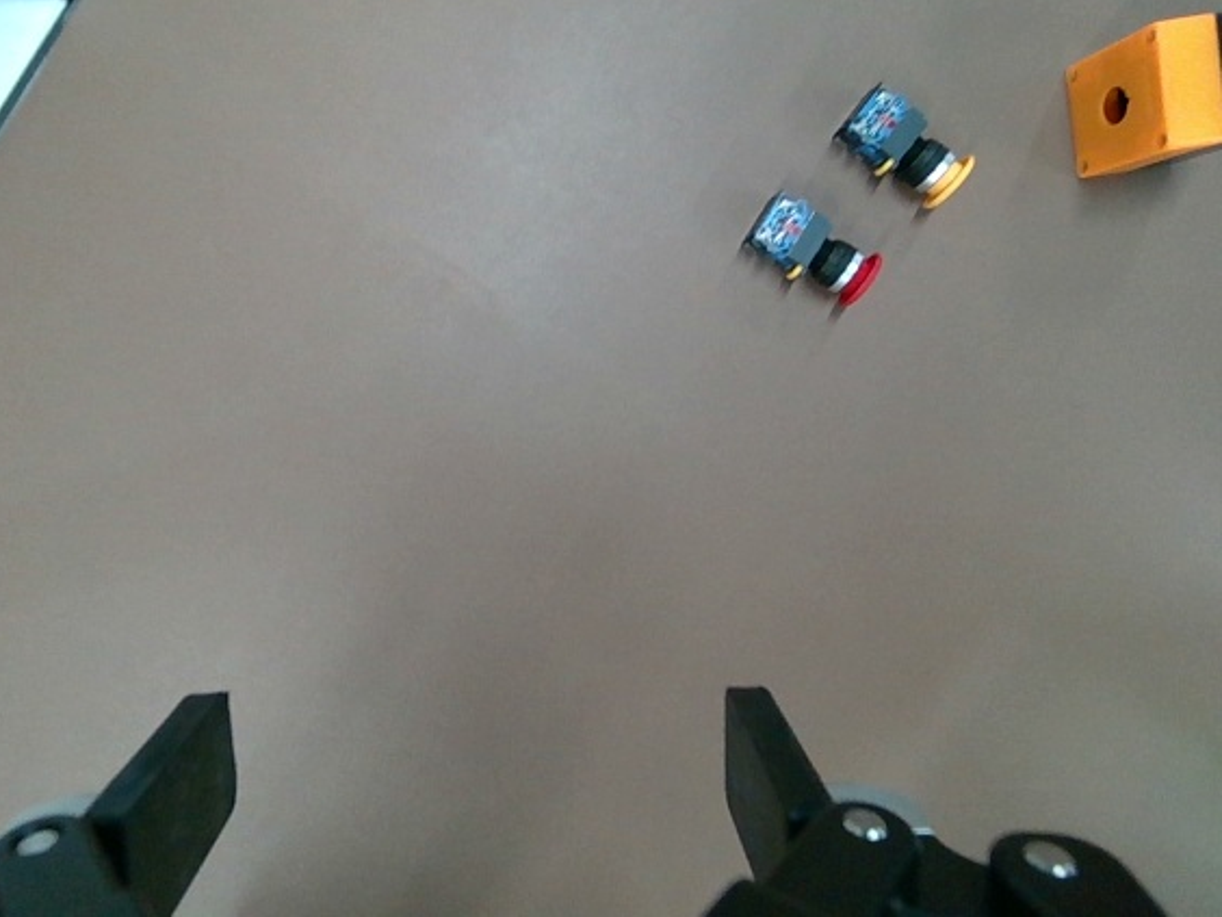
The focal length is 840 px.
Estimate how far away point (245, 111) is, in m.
0.511
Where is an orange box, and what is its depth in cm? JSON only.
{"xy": [1147, 94], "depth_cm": 47.1}
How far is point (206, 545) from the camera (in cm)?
52.4
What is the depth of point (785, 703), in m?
0.545
